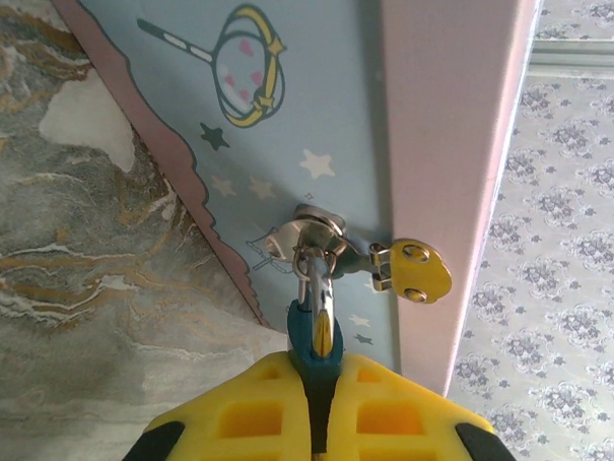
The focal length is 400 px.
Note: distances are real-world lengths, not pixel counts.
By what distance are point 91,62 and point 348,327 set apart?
0.308 feet

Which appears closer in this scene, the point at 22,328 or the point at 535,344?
the point at 22,328

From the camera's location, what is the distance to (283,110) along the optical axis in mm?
62

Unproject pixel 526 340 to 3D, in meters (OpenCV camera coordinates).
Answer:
(0.338, 0.170, 0.603)

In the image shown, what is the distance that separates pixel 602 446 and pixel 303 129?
0.708m

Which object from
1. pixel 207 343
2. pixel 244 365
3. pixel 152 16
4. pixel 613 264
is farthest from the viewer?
pixel 613 264

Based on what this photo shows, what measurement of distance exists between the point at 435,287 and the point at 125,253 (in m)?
0.071

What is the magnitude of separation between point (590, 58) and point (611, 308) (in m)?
0.392

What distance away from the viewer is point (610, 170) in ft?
1.977

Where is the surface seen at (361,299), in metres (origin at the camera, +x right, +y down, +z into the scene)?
(0.014, 0.018, 0.102)

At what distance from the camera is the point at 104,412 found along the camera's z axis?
9.9cm

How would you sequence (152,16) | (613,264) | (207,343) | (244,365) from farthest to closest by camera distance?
(613,264) > (244,365) > (207,343) > (152,16)

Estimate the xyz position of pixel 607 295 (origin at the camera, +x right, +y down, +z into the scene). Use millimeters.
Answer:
(443, 97, 574)

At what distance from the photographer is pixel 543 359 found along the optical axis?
1.935ft

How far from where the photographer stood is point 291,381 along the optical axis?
7.8cm

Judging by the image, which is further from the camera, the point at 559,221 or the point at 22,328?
the point at 559,221

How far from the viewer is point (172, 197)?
0.104 metres

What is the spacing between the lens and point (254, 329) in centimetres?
15.9

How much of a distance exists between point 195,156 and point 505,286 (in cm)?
65.1

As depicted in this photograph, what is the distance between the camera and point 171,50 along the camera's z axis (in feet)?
0.207

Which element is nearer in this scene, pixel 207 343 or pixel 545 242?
pixel 207 343

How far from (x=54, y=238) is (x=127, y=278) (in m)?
0.022

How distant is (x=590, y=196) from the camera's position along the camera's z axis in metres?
0.607
